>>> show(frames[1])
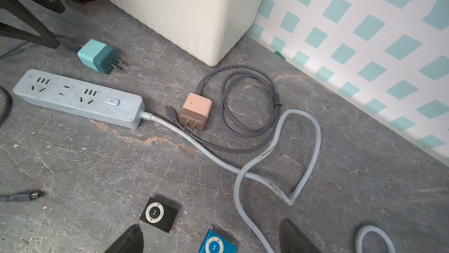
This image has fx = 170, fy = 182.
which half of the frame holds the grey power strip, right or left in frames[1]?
Left
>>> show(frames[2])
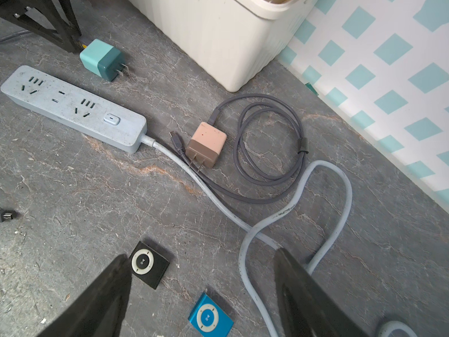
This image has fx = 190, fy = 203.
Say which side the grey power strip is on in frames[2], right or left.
Left
